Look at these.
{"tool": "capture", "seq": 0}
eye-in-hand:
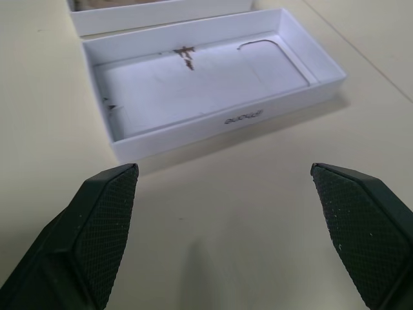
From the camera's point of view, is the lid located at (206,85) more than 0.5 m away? No
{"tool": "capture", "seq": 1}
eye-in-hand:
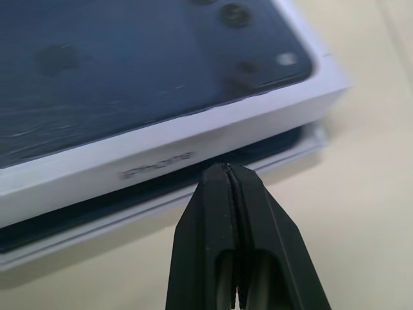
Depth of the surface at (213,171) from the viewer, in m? 0.081
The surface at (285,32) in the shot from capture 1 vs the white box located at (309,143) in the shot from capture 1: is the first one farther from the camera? No
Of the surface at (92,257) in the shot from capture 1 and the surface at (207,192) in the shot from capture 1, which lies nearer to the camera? surface at (207,192) in the shot from capture 1
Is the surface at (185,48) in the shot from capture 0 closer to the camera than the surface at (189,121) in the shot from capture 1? No
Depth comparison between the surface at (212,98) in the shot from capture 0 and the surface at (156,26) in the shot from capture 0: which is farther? surface at (156,26) in the shot from capture 0
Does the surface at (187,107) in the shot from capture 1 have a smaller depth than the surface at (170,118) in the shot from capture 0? Yes
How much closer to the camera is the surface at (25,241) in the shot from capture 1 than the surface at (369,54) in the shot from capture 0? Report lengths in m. 0.161
